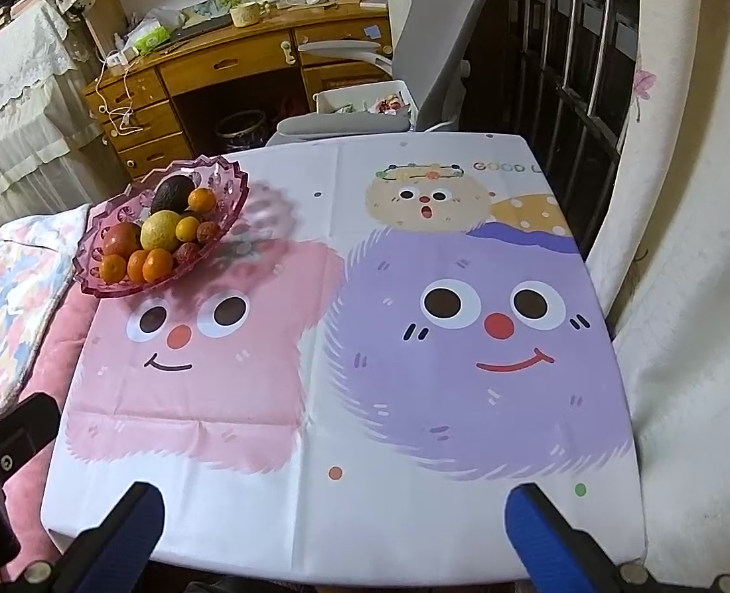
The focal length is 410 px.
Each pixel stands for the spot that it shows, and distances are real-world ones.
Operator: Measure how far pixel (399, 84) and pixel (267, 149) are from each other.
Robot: Roughly 54.9 cm.
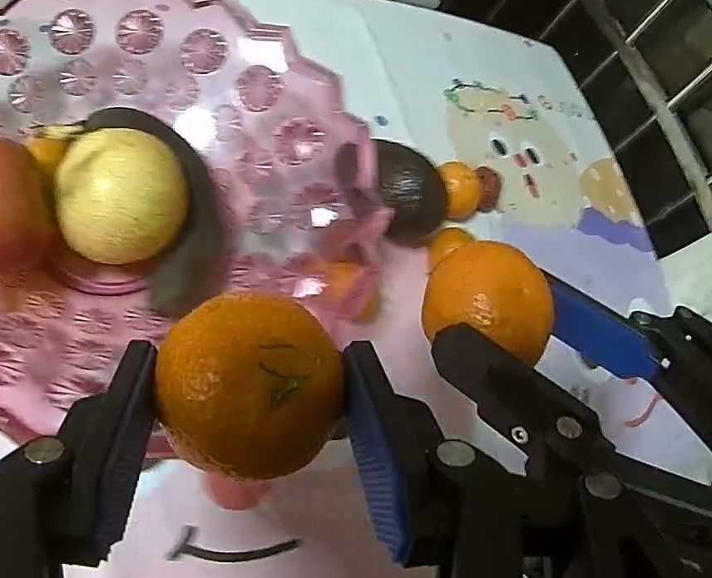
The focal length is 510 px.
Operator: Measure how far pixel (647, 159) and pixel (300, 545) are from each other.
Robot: Roughly 66.3 cm.
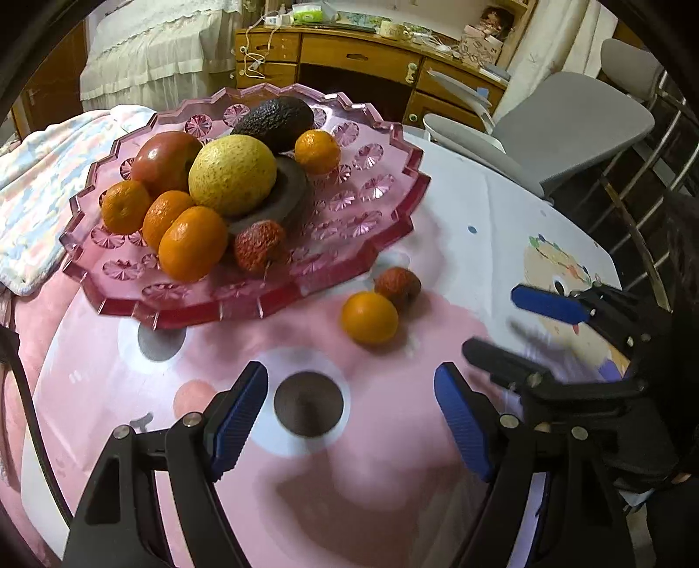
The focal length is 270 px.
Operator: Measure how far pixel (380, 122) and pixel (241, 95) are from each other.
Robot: Roughly 15.9 cm.
